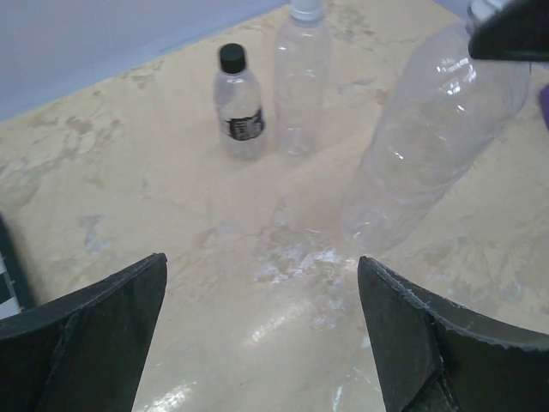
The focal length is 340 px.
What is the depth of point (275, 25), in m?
0.633
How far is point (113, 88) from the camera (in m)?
0.545
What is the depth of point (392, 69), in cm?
57.1
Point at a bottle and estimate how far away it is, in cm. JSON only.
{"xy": [304, 39], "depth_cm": 33.2}
